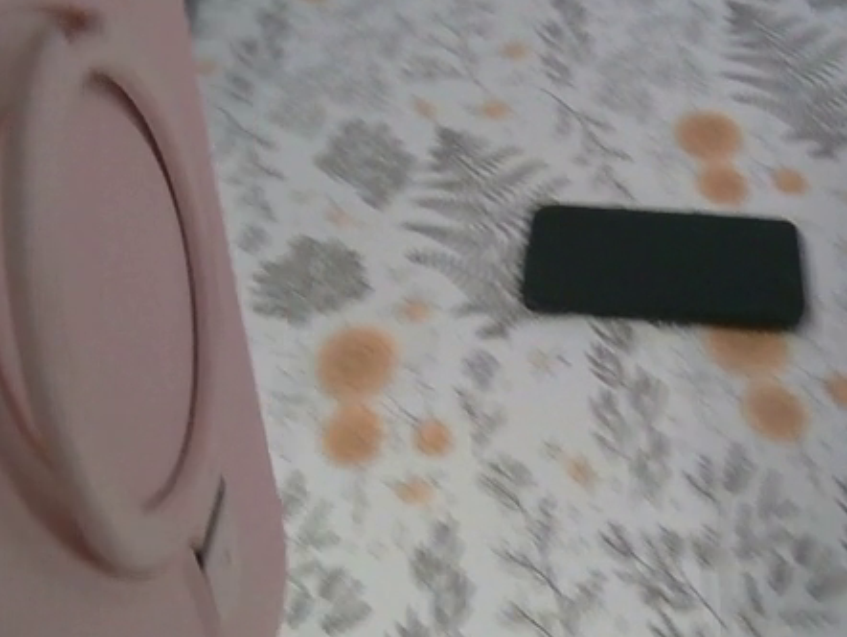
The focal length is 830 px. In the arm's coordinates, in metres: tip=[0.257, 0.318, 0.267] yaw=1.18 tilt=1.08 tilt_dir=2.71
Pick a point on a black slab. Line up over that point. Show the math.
Black slab: at (665, 267)
Where the gripper would land: below the image
Gap right in the image ≈ 0.085 m
Gap up in the image ≈ 0.245 m
Image right, in the arm's axes = (cos(yaw), sin(yaw)) = (cos(1.18), sin(1.18)) = (0.381, 0.925)
Image up, in the arm's axes = (-sin(yaw), cos(yaw)) = (-0.925, 0.381)
Move = gap right · image right + gap up · image up = 0.085 · (0.381, 0.925) + 0.245 · (-0.925, 0.381) = (-0.194, 0.172) m
New position = tip + move = (0.257, 0.318) + (-0.194, 0.172) = (0.063, 0.490) m
Length of the move = √((-0.194)² + 0.172²) = 0.259 m
Lined up before moving (within 0.02 m)? 0.259 ≥ 0.02, so no
